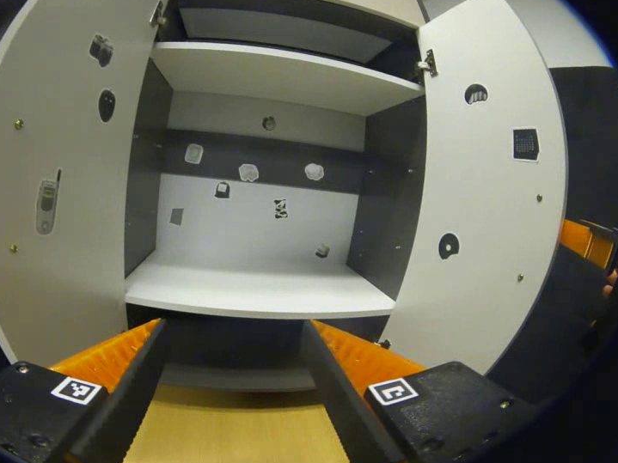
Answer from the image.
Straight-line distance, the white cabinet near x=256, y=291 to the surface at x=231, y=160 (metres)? 0.335 m
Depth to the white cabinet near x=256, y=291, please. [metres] 0.457 m
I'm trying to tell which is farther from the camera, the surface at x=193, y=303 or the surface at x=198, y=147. the surface at x=198, y=147
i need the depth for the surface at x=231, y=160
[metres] 0.579 m
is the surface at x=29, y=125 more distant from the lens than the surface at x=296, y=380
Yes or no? no
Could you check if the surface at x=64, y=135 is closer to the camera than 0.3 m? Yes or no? yes
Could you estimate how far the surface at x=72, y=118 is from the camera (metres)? 0.147 m
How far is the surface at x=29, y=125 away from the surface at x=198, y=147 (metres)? 0.479 m
